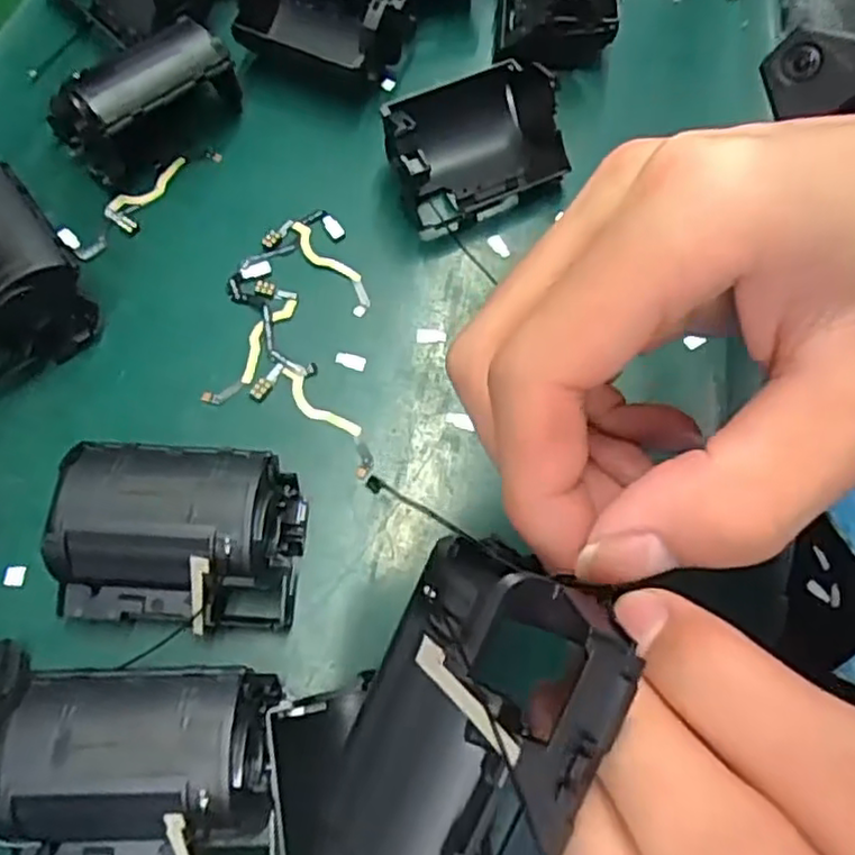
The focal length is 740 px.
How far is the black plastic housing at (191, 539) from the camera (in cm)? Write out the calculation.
Edge pixels: (42, 537), (306, 537)
Actual span ≈ 8.2 cm
Span in pixels = 306 - 42 = 264 px
Depth = focal length × actual span / span in pixels = 740 × 8.2 / 264 = 23.0 cm
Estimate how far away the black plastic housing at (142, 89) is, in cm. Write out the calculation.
Edge pixels: (71, 150), (226, 47)
Actual span ≈ 7.8 cm
Span in pixels = √((226 - 71)² + (150 - 47)²) = 186 px
Depth = focal length × actual span / span in pixels = 740 × 7.8 / 186 = 31.0 cm
